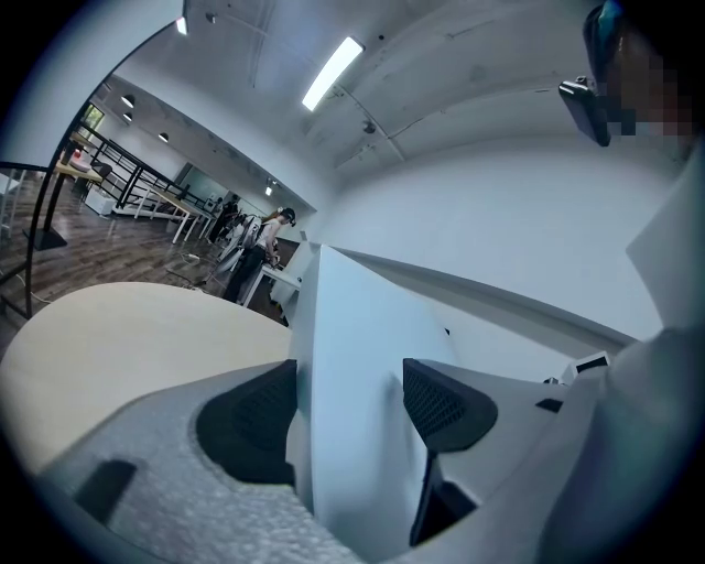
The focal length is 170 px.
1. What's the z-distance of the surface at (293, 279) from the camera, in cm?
259.8 cm
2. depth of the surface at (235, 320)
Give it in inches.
22.1 in
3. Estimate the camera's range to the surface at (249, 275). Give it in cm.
194.7 cm
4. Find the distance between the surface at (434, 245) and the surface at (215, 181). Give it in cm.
503.2 cm
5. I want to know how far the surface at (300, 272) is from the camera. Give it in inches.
120.0 in
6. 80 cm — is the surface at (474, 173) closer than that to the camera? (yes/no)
no
